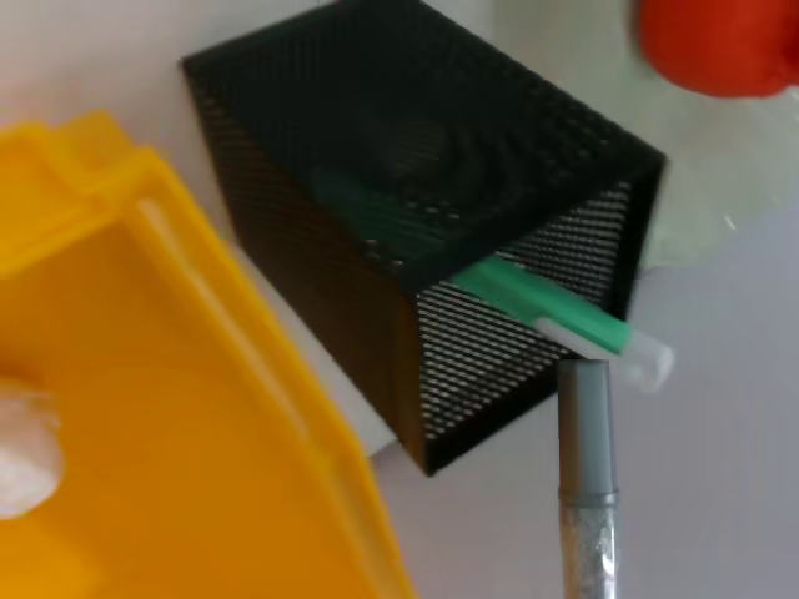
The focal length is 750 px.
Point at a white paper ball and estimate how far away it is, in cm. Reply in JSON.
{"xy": [16, 456], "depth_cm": 20.8}
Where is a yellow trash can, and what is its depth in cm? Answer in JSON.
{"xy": [164, 437], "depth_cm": 28.8}
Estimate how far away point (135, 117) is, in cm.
20.9
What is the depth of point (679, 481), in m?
0.370
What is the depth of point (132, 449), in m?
0.282
